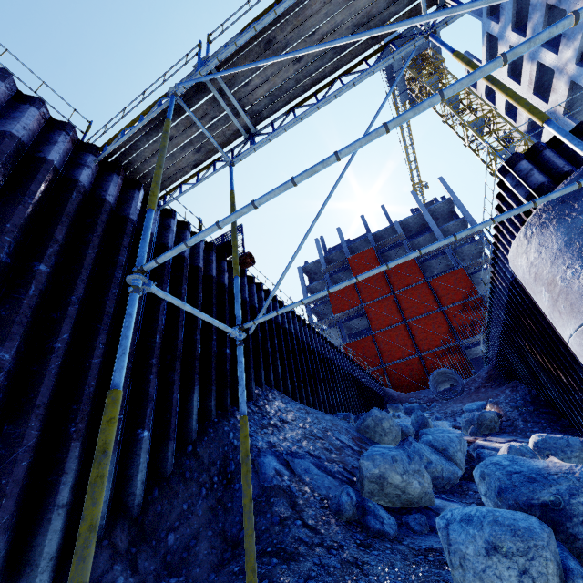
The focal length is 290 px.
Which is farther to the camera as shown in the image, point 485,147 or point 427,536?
point 485,147

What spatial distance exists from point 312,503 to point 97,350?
12.6ft

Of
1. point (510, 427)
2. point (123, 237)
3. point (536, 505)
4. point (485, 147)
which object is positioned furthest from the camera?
point (485, 147)

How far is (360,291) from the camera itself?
1485 inches

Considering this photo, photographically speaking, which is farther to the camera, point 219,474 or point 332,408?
point 332,408

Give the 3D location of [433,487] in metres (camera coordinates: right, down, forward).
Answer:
(2.96, 4.10, 6.09)

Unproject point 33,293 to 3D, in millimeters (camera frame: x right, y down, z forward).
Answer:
(-3407, 30, 3846)

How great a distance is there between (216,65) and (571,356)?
11538 millimetres

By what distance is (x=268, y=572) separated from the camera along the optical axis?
2.98 metres

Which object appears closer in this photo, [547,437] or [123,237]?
[123,237]

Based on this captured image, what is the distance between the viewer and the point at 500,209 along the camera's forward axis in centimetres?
888

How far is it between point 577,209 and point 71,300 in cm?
683

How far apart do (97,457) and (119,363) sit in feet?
1.99

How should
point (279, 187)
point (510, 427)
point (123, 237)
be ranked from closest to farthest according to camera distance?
point (279, 187) < point (123, 237) < point (510, 427)

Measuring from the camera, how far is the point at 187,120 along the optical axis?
229 inches

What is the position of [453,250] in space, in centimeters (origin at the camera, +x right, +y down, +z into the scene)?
(1893, -485, 3412)

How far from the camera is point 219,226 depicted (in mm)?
2354

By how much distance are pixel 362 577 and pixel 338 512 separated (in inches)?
40.4

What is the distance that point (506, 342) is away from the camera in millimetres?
14453

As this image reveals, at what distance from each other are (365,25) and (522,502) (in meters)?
7.12

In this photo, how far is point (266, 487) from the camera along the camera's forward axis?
4383 mm

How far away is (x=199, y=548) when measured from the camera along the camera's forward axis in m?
3.57

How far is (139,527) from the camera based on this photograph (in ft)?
12.4
